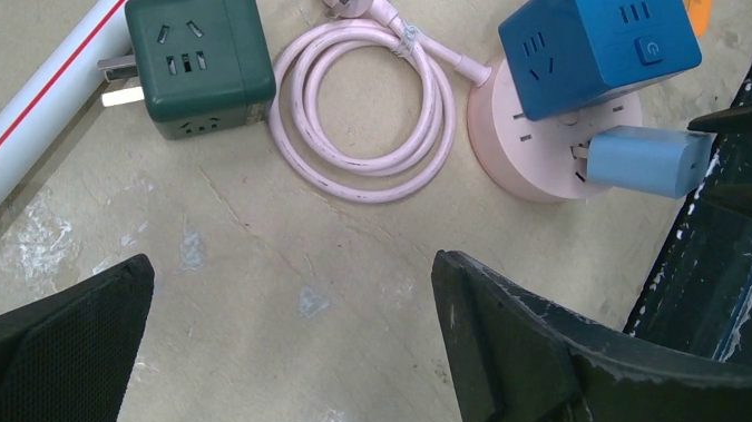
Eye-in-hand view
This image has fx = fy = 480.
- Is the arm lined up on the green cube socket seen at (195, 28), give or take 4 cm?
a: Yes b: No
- b
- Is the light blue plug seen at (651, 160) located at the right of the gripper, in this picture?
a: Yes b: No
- a
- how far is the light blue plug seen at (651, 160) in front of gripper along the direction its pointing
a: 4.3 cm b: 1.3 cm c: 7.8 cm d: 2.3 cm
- c
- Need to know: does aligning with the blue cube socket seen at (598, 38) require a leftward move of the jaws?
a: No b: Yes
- a
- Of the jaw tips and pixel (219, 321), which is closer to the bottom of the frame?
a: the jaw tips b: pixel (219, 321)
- b
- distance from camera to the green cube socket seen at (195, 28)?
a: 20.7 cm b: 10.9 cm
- a
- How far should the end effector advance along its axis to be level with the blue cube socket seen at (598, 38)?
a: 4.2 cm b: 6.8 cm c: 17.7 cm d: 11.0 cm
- d
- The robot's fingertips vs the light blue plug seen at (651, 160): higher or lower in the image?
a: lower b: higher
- a
